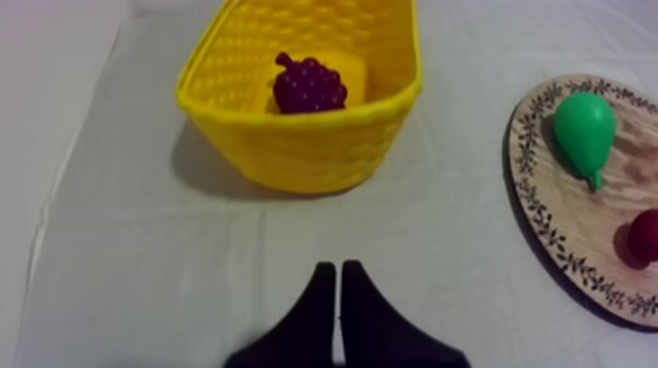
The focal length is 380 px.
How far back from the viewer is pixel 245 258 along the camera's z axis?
317mm

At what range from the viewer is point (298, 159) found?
0.934 ft

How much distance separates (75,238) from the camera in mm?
341

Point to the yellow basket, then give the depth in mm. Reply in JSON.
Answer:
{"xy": [303, 147], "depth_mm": 270}

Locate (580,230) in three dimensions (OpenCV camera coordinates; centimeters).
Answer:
(23.3, 4.0, 29.3)

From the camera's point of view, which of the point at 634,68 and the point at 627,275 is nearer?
the point at 627,275

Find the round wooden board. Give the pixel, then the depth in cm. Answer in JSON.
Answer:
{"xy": [548, 230], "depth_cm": 29.3}

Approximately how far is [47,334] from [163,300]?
0.486 feet

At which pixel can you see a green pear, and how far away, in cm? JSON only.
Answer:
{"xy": [585, 132], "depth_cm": 30.1}

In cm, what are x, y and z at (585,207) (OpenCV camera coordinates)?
(24.8, 2.0, 30.6)

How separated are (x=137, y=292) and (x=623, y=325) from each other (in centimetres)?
44.1

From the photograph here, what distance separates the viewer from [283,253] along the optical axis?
317 millimetres

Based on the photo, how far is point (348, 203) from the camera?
339 mm

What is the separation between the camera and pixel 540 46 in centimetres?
44.3

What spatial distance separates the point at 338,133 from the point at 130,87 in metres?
0.365

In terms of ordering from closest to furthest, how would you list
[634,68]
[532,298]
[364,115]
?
[364,115], [532,298], [634,68]

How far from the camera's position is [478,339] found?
26.1 centimetres

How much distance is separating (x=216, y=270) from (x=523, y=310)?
26.1 centimetres

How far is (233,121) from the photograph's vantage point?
0.821 ft

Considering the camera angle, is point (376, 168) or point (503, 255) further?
point (376, 168)

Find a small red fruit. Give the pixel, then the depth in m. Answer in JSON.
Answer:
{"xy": [643, 235], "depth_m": 0.252}
